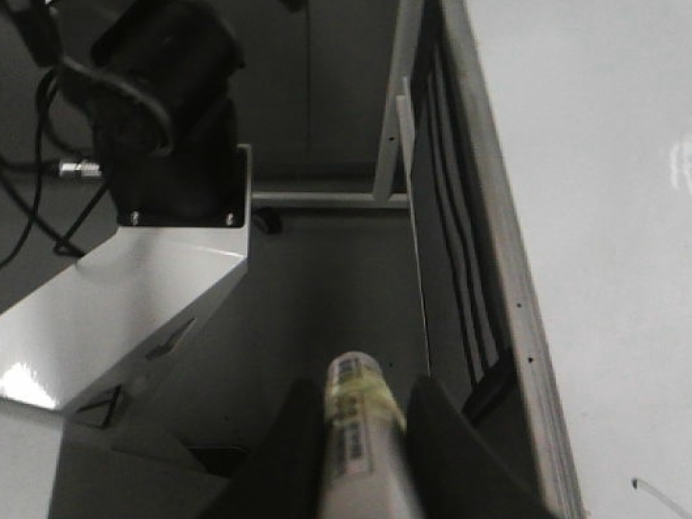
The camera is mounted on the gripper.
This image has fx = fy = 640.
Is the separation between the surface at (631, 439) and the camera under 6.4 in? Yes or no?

No.

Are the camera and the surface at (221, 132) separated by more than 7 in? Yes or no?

Yes.

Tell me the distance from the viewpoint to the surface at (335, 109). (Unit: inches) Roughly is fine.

About 50 in.

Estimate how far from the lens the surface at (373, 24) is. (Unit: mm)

About 1074 mm.

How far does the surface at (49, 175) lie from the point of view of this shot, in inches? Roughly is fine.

About 20 in.

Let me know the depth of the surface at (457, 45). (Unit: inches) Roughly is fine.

About 19 in.

